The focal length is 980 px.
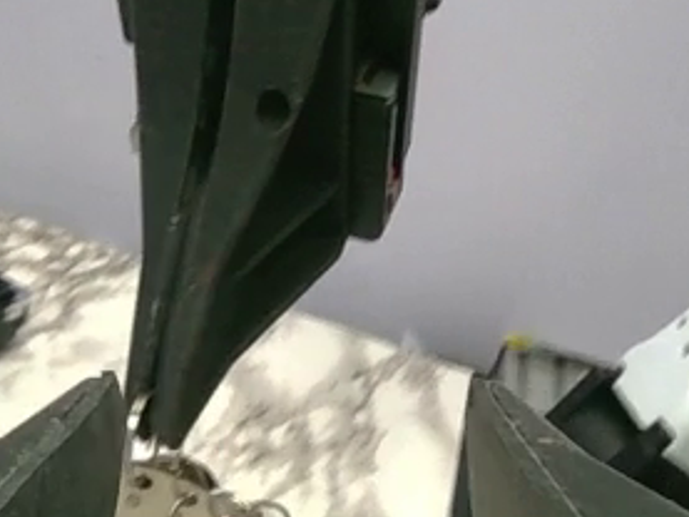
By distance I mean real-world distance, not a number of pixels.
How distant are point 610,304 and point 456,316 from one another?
0.121 m

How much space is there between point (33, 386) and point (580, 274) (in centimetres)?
41.4

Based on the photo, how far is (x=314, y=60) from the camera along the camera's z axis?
0.210 metres

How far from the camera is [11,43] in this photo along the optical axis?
2.510 feet

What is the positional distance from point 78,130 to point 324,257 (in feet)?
1.861

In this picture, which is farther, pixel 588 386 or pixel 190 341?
pixel 588 386

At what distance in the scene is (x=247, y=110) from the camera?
0.215 m

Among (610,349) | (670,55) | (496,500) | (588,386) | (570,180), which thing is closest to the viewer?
(496,500)

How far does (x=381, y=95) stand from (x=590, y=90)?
492 mm

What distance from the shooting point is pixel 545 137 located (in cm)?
71.6

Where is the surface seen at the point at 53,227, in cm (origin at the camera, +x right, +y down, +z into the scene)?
(-24.7, -2.6, 82.3)

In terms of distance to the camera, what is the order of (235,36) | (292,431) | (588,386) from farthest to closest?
(292,431) → (588,386) → (235,36)

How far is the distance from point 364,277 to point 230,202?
1.880 ft

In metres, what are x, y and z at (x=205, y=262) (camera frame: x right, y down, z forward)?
(-0.031, 0.001, 0.219)

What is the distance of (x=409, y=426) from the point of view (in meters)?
0.658

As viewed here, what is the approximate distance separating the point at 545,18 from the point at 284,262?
1.580 ft

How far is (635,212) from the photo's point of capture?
2.388 ft

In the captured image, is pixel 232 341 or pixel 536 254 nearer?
pixel 232 341

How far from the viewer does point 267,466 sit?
0.581m

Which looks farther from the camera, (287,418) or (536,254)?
(536,254)

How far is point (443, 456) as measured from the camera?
64.0cm

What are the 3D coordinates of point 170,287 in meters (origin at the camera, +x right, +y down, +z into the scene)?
(-0.040, 0.007, 0.222)

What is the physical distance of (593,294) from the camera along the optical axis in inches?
29.99
